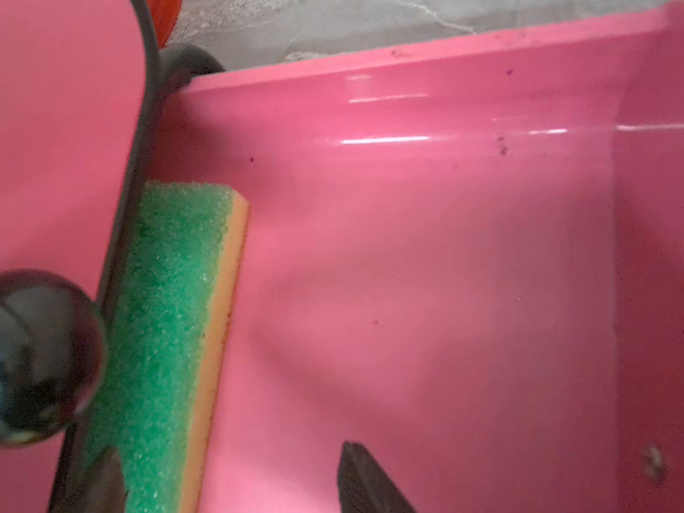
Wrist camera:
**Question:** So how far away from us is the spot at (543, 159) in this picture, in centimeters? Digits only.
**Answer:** 13.3

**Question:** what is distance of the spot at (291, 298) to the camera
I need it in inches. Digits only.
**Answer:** 5.6

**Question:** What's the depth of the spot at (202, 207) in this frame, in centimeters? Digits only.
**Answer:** 13.4

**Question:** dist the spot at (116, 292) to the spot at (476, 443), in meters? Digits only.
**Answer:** 0.106

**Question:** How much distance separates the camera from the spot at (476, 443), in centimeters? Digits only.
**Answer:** 12.4

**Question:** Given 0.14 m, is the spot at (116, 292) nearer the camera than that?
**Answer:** Yes.

